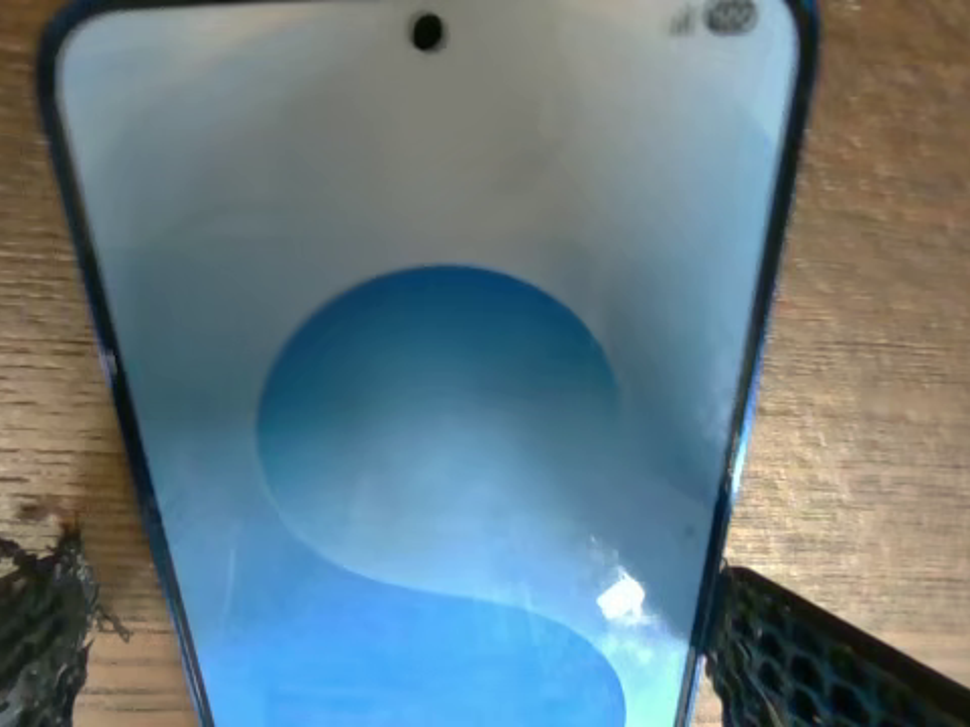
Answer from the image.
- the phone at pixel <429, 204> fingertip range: 5.6 cm
